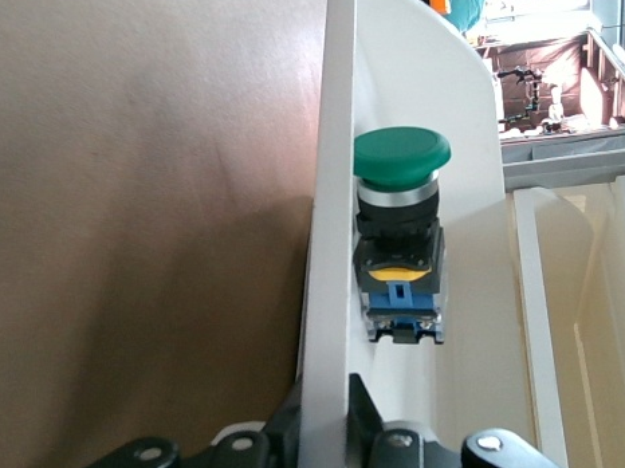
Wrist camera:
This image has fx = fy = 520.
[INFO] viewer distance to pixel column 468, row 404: 28.6cm
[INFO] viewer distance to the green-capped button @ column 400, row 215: 17.6cm
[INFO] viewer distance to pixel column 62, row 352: 17.0cm
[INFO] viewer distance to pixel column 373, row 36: 22.7cm
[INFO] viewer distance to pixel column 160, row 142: 22.1cm
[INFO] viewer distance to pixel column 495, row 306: 29.9cm
